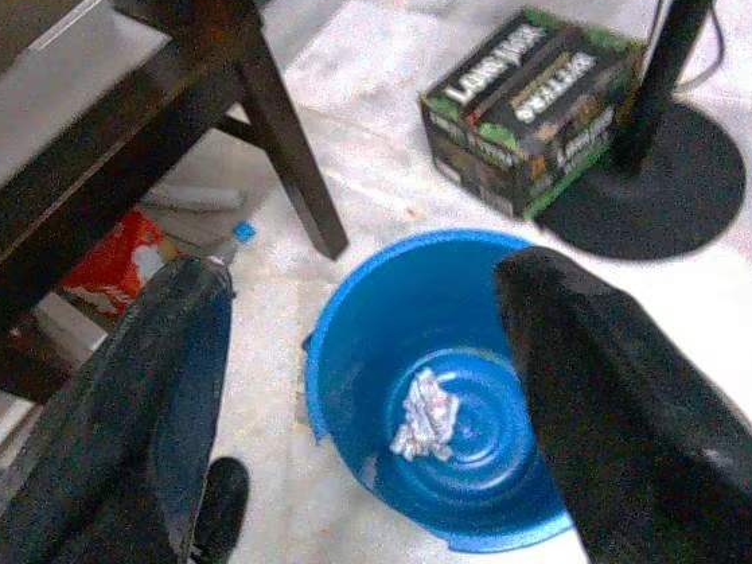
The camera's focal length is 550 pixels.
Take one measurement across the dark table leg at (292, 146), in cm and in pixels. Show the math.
Physical size ≈ 4.6 cm
Edge pixels: (269, 156), (305, 141)
Size in pixels = √((305 - 269)² + (156 - 141)²) = 39 px
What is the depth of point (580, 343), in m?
0.072
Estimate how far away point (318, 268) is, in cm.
82.9
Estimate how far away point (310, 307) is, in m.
0.801
